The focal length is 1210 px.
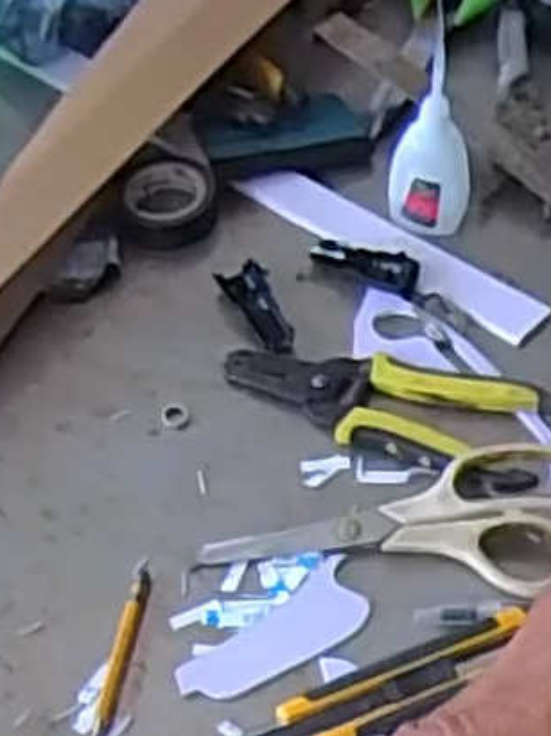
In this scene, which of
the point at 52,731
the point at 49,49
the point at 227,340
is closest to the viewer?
the point at 52,731

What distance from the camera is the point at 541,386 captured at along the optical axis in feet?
2.087

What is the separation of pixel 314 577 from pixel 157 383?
0.147m

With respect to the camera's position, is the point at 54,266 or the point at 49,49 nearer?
the point at 54,266

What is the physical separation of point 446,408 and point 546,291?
0.103 meters

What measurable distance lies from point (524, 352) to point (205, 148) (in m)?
0.231

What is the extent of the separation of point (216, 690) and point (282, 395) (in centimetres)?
17.0

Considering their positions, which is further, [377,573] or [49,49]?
[49,49]

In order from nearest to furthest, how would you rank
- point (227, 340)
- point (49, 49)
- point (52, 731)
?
point (52, 731) < point (227, 340) < point (49, 49)

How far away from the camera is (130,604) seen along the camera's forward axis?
0.563m

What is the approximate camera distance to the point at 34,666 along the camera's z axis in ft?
1.797

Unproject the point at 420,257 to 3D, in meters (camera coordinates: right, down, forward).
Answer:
(0.082, -0.060, 0.698)

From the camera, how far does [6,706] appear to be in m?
0.535

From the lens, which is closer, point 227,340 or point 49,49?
point 227,340

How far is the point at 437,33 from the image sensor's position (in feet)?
2.665

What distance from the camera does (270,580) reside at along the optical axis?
573 mm

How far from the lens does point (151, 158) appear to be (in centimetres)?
75.0

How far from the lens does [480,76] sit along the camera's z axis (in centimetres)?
79.3

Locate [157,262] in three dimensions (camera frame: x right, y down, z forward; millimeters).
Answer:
(-67, -57, 711)

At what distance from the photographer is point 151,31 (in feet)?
2.506

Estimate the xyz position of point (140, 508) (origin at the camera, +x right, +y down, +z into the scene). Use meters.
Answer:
(-0.067, 0.070, 0.600)

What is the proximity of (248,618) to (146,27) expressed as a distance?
379 mm

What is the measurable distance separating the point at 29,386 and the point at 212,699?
21.3 cm
